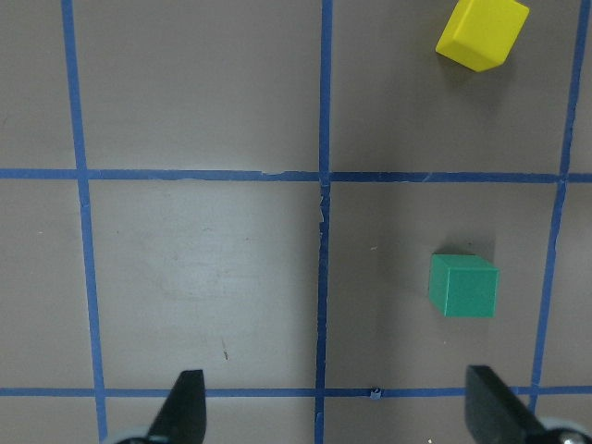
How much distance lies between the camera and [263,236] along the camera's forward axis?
440 millimetres

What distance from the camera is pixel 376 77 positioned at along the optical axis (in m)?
0.412

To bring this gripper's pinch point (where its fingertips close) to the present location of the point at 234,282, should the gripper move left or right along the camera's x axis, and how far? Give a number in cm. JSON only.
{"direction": "left", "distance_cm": 7.9}

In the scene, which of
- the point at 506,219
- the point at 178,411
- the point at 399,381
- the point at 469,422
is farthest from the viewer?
the point at 399,381

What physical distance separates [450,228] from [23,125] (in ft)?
1.431

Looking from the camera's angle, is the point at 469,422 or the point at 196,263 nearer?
the point at 469,422

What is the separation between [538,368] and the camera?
47.5cm

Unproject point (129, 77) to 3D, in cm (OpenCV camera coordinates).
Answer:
(-16.1, -13.9, 40.8)

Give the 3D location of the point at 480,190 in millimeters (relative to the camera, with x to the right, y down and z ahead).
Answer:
(185, -34, 435)

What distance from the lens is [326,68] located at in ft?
1.344

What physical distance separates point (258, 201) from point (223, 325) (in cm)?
13.9

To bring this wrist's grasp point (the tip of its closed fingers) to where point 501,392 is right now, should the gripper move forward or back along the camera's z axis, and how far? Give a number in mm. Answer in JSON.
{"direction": "back", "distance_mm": 37}

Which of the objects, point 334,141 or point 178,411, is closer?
point 178,411

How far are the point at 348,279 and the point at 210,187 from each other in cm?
17.1

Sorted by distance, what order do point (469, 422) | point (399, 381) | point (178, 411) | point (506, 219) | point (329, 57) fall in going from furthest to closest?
point (399, 381) > point (506, 219) > point (329, 57) > point (469, 422) > point (178, 411)

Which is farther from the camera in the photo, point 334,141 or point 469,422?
point 334,141

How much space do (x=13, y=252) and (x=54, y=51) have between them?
0.670 ft

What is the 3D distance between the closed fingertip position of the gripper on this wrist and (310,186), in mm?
287

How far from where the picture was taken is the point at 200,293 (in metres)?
0.451

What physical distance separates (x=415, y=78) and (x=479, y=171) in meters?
0.113

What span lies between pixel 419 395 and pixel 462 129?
0.290 meters

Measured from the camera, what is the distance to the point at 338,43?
15.96 inches

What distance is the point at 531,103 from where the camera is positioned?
420mm

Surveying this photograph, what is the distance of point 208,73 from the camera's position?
0.408m

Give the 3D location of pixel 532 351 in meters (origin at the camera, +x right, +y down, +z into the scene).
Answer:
(0.257, 0.141, 0.471)

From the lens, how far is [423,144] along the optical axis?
0.426m

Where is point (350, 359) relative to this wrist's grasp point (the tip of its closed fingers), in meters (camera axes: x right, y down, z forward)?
(0.044, 0.091, 0.308)
